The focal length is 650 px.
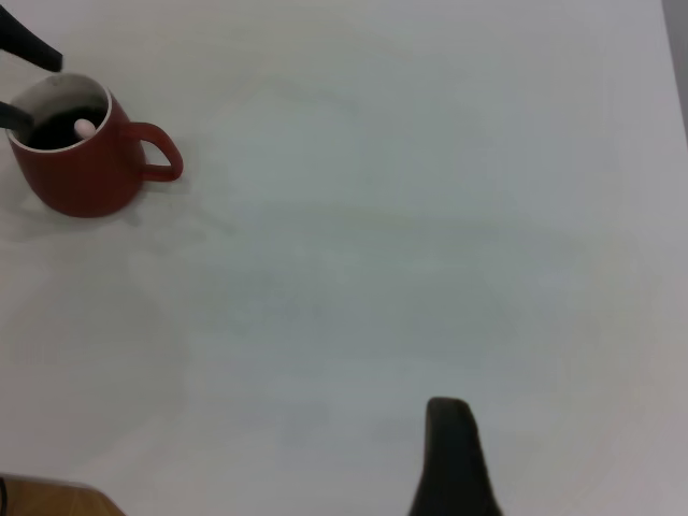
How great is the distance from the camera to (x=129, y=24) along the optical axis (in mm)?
668

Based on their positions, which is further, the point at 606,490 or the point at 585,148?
the point at 585,148

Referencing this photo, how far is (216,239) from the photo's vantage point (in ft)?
1.810

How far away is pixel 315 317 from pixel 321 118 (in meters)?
0.204

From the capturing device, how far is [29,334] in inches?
20.01

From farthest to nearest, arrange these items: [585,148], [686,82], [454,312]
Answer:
[686,82] > [585,148] > [454,312]

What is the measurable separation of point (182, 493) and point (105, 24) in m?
0.471

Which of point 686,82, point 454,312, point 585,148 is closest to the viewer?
point 454,312

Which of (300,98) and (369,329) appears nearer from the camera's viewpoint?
(369,329)

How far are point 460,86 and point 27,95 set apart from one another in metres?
0.386

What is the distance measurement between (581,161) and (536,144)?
4.2 cm

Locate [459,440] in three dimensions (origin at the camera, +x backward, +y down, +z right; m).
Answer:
(-0.107, 0.029, 0.020)

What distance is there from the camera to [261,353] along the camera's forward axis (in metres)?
0.505

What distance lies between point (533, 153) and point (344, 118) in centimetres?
17.7

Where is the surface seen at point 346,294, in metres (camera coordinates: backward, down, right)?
(-0.530, 0.025, 0.007)

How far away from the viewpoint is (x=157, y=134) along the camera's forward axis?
0.529 m

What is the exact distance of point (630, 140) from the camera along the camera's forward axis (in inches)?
24.15

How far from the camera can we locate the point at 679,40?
732 millimetres

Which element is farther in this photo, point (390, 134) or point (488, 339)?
point (390, 134)

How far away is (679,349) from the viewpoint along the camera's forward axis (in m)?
0.515

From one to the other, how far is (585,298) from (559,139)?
0.164 meters

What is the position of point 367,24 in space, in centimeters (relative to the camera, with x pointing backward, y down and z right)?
(-67.7, -24.7, 3.0)

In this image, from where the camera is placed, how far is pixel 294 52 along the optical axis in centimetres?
65.6
